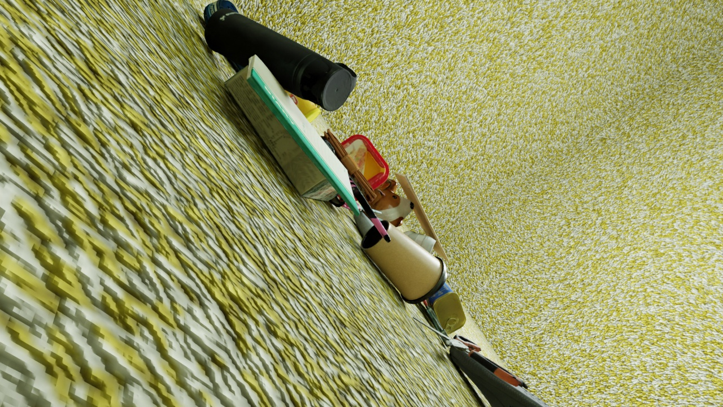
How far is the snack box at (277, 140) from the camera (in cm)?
73.5
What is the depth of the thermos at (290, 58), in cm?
74.1
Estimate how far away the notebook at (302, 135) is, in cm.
65.5
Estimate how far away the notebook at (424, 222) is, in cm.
115.9
